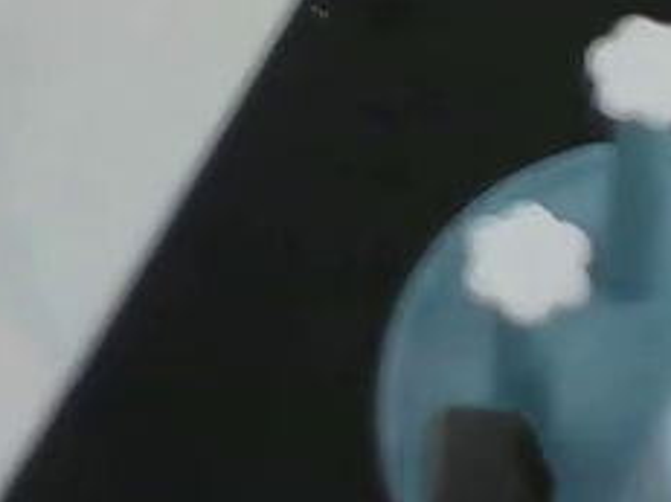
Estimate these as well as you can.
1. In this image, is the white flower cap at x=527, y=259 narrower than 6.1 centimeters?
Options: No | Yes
Yes
